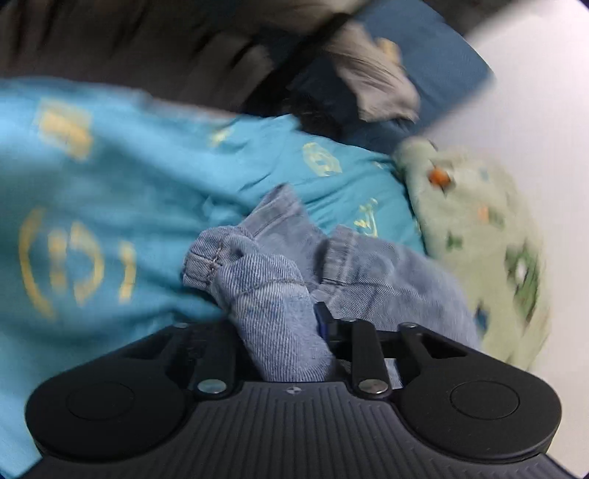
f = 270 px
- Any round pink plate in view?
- No
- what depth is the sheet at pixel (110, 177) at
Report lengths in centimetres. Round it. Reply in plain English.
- Measured from the camera, the sheet at pixel (110, 177) is 15 cm away.
